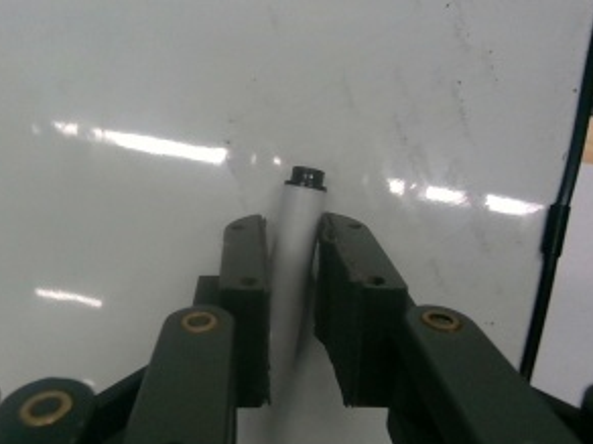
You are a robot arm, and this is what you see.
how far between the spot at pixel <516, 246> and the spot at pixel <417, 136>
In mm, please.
36 millimeters
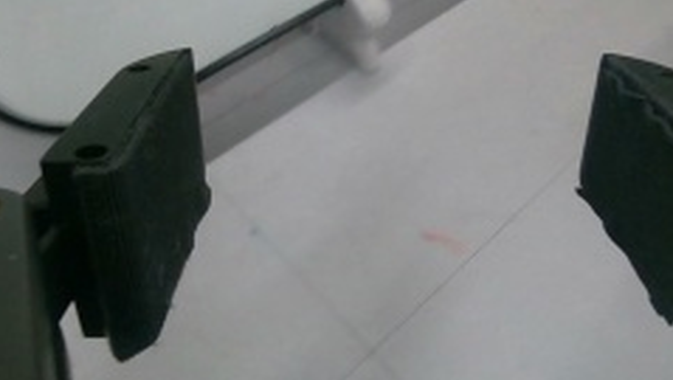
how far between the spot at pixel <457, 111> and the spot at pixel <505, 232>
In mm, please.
51 millimeters
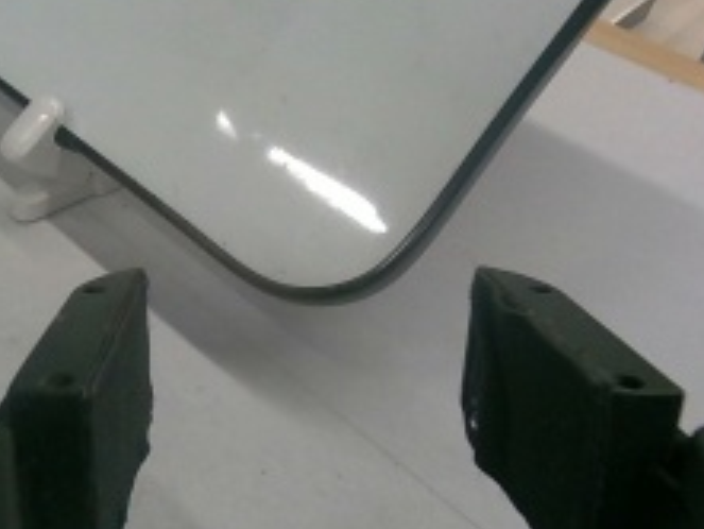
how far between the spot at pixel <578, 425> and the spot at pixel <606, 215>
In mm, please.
224 millimeters
